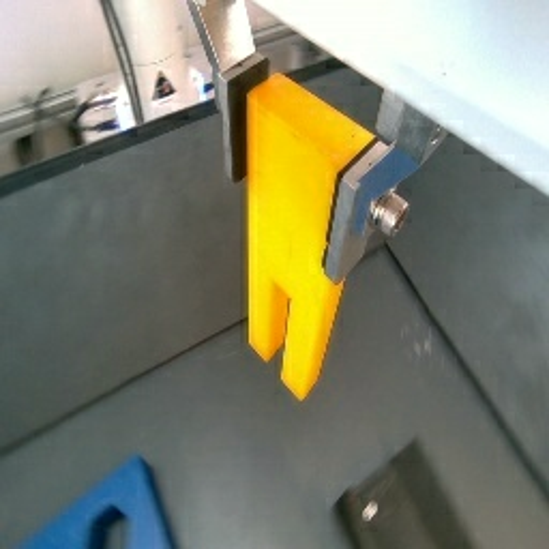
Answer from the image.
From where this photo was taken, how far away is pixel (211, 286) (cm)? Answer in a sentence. The estimated depth of pixel (211, 286) from the camera is 45.0 cm.
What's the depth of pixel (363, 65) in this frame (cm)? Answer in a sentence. Measured from the camera, pixel (363, 65) is 8.1 cm away.
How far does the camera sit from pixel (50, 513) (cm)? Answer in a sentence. Pixel (50, 513) is at a depth of 37.3 cm.
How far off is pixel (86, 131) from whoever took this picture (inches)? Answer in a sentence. The camera is separated from pixel (86, 131) by 24.7 in.
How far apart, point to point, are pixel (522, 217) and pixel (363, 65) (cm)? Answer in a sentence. Taking depth into account, pixel (522, 217) and pixel (363, 65) are 44.4 cm apart.
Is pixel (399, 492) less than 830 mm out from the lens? Yes.
